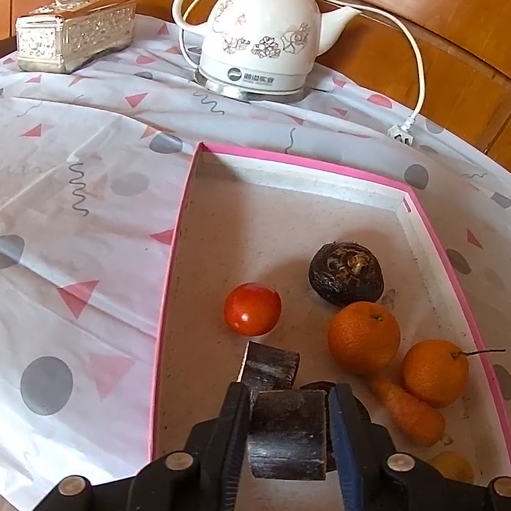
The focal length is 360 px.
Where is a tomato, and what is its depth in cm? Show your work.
Pixel: (252, 307)
Edges: (225, 300), (278, 318)
Size in pixels = sqrt((278 - 225)^2 + (318 - 300)^2) = 56 px
True size: about 2.9 cm
Distance = focal length * true size / size in pixels = 360 * 2.9 / 56 = 18.6 cm
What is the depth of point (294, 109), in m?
0.37
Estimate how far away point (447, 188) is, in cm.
36.9
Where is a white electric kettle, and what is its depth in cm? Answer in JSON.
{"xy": [265, 31], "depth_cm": 32.0}
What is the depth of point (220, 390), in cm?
17.0
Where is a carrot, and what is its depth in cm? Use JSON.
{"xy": [421, 422], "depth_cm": 17.1}
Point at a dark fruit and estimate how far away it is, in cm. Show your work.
Pixel: (346, 275)
Edges: (308, 279), (380, 268)
Size in pixels = sqrt((380 - 308)^2 + (279 - 268)^2) = 73 px
True size: about 4.6 cm
Distance = focal length * true size / size in pixels = 360 * 4.6 / 73 = 22.7 cm
